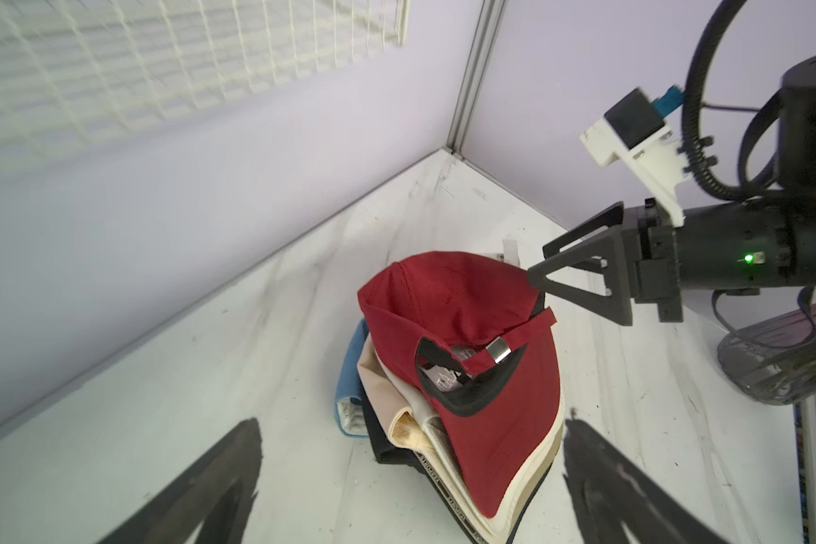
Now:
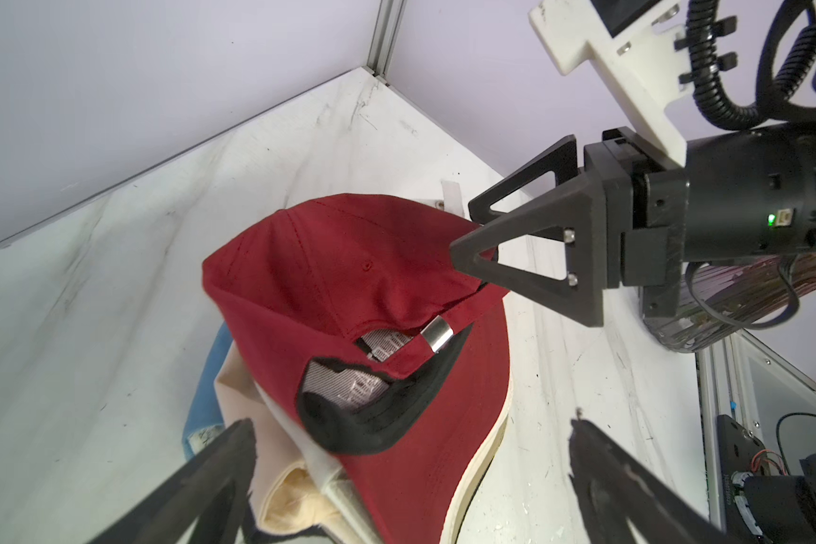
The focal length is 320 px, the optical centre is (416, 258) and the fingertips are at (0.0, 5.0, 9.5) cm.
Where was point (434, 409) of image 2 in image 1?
[496, 404]
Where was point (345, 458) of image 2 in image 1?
[436, 407]
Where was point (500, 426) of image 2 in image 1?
[555, 435]
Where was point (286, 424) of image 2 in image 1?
[400, 386]
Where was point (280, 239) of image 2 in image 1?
[395, 279]
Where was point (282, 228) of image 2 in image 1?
[396, 273]
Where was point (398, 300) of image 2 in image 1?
[470, 325]
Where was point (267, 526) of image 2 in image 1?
[392, 439]
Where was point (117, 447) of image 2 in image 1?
[291, 410]
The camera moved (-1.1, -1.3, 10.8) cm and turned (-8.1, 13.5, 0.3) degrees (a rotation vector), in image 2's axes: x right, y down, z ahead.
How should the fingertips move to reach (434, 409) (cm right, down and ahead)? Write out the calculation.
Match in image 1: (496, 404)
Lens distortion: small
With the camera's turn undone = (496, 404) rotated by (8.1, -13.5, -0.3) degrees = (417, 349)
Parallax in y = 349 - 409 = -60 px
Pixels from centre = 349 - 258 = 91 px
Depth = (focal length × move down - pixels from centre × move ahead) / parallax = (320 × (-1.3) - 91 × 10.8) / (-60) = (-416 - 982.8) / (-60) = -1398.8 / (-60) = 23.3 cm
Right of the camera ≈ 1.3 cm
Down from the camera ≈ 10.3 cm
From the fingertips = (right, down, depth) - fingertips = (1.3, 10.3, 23.3) - (0.0, 5.0, 9.5) = (1.3, 5.3, 13.8) cm
Would the fingertips close on that exact spot? no
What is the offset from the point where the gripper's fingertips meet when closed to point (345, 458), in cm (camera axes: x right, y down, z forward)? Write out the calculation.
Match in image 1: (436, 407)
Lens distortion: small
With the camera's turn undone = (436, 407) rotated by (8.1, -13.5, -0.3) degrees = (361, 356)
Parallax in y = 356 - 458 = -102 px
Pixels from centre = 356 - 258 = 98 px
Depth = (focal length × move down - pixels from centre × move ahead) / parallax = (320 × (-1.3) - 98 × 10.8) / (-102) = (-416 - 1058.4) / (-102) = -1474.4 / (-102) = 14.5 cm
Right of the camera ≈ -3.2 cm
Down from the camera ≈ 8.5 cm
From the fingertips = (right, down, depth) - fingertips = (-3.2, 8.5, 14.5) - (0.0, 5.0, 9.5) = (-3.2, 3.5, 5.0) cm
Would the fingertips close on that exact spot? no
